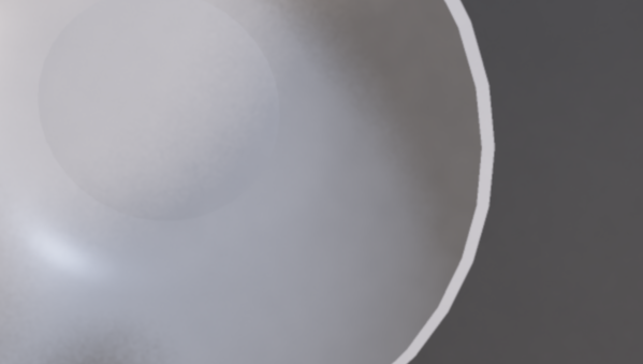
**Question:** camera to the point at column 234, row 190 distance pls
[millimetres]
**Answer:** 261

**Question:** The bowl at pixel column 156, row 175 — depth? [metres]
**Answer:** 0.258

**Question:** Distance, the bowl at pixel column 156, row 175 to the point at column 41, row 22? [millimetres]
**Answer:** 57

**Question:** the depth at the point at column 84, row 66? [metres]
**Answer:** 0.245

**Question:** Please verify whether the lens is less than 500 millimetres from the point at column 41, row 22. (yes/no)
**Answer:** yes

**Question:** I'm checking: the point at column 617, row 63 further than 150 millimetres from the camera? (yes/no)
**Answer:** yes

